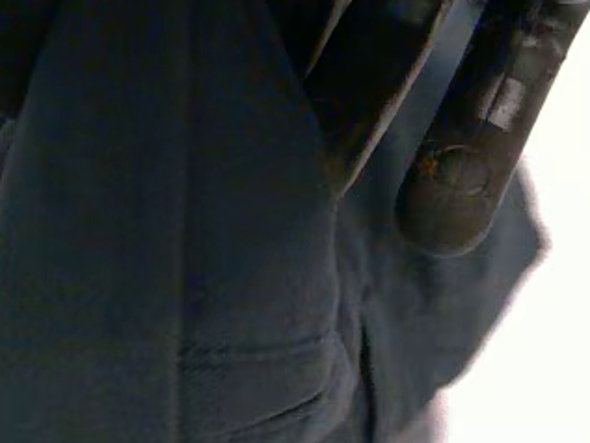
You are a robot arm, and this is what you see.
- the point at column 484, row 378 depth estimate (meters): 0.377
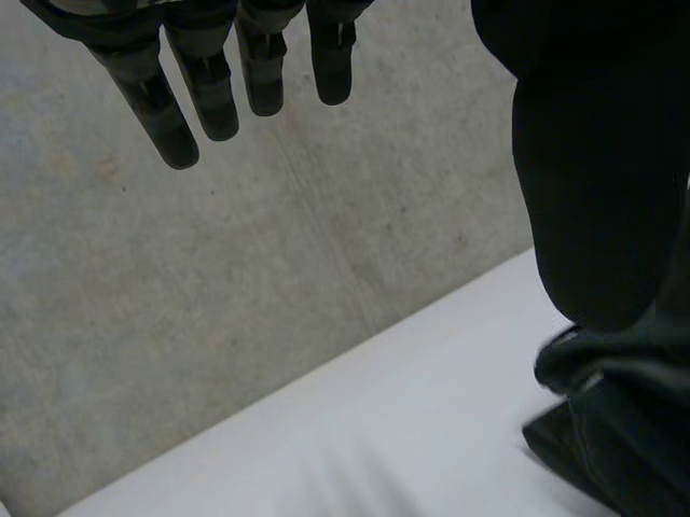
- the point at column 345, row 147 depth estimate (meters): 0.694
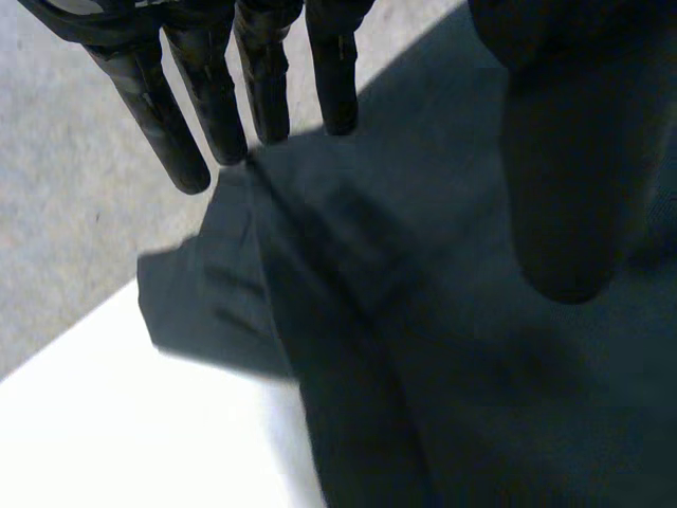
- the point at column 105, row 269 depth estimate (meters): 0.610
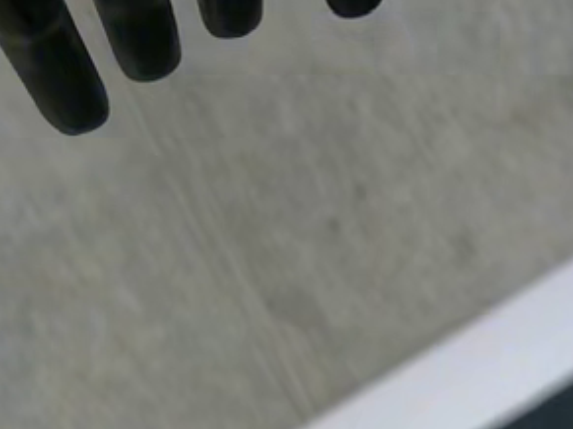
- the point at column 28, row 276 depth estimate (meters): 0.634
